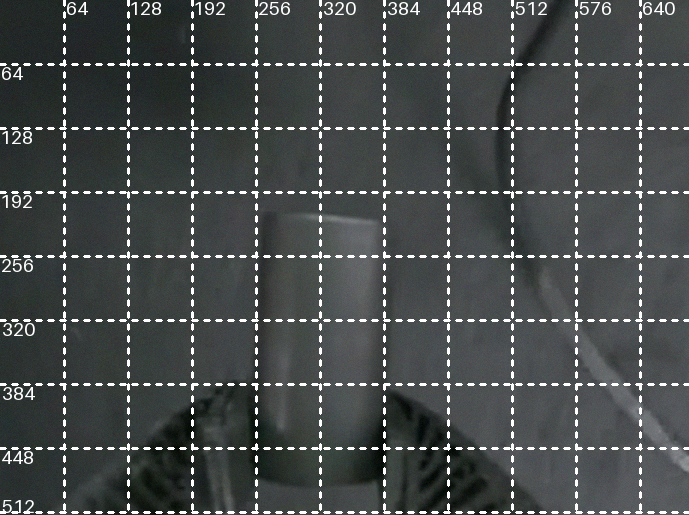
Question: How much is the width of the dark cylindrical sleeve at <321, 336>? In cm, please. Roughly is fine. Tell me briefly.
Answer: 2 centimeters or so.

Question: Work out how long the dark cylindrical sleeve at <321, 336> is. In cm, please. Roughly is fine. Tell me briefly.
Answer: My estimate is 4 centimeters.

